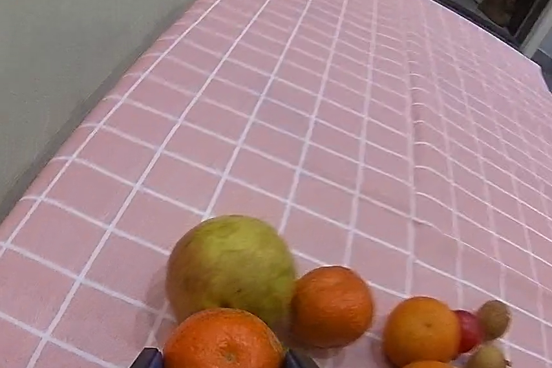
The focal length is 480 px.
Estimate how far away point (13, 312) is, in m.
0.23
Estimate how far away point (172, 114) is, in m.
0.35
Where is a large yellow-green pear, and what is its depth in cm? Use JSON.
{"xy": [231, 261], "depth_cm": 20.9}
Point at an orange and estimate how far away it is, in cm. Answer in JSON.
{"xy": [224, 357], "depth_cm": 13.4}
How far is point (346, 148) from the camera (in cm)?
38.5
